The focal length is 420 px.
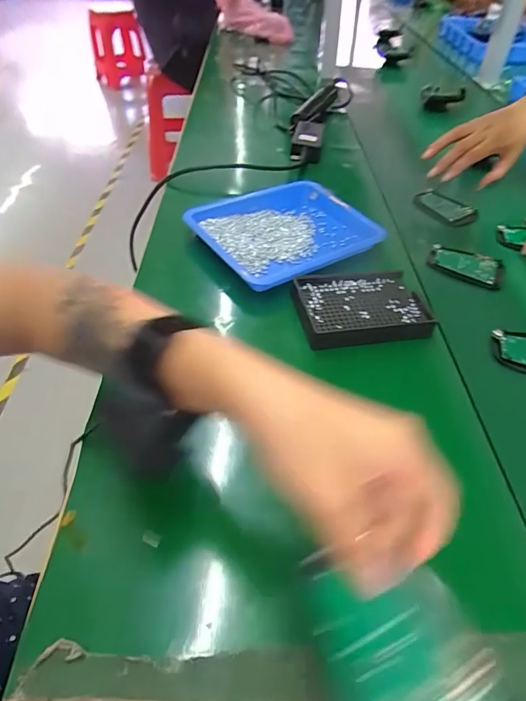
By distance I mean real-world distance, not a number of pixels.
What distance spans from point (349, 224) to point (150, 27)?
5.545 feet

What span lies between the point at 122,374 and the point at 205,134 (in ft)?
2.352

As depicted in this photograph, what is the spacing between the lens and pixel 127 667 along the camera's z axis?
0.244 meters

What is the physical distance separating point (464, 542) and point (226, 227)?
21.65 inches

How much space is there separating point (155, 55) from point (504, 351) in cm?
201.7

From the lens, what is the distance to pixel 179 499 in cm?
38.6

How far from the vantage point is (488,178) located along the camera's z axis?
2.135 ft

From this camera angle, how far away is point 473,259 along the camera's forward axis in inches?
21.50

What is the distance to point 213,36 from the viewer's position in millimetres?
1394

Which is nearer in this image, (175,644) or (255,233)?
(175,644)

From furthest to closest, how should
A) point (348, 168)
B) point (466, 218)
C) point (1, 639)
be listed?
1. point (348, 168)
2. point (466, 218)
3. point (1, 639)

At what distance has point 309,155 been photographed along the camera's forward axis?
2.384 feet

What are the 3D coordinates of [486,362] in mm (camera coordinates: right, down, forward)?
(292, 16, 532)

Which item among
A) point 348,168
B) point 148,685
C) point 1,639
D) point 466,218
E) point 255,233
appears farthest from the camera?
point 348,168

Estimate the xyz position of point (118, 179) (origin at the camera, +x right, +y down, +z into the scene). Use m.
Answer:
(-0.837, -0.999, 2.445)

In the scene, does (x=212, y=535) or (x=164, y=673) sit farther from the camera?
(x=212, y=535)

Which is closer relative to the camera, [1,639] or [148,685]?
[148,685]

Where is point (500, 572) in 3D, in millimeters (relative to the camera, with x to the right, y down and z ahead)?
(325, 302, 560)

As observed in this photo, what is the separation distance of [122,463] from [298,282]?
253mm

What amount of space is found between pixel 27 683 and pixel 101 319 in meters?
0.205

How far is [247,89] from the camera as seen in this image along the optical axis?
102.5 centimetres

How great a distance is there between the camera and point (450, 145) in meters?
0.621

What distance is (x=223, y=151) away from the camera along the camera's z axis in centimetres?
85.1
